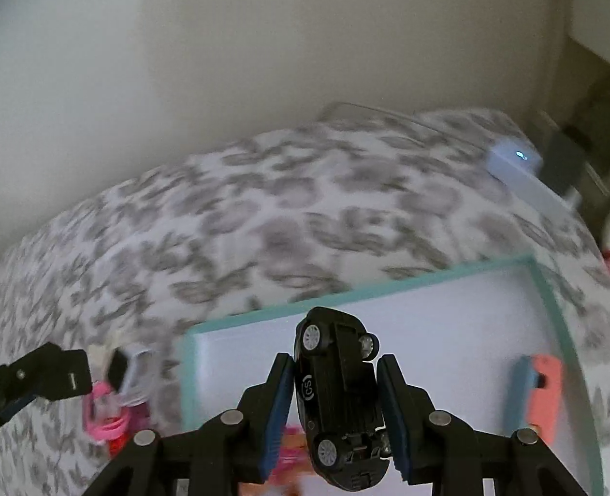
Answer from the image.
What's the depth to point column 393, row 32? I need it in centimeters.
31.7 cm
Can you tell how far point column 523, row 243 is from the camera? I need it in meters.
0.230 m
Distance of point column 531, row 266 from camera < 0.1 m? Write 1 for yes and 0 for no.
0
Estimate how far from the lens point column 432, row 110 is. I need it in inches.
16.0 in
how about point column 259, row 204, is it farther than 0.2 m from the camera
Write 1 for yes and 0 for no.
1
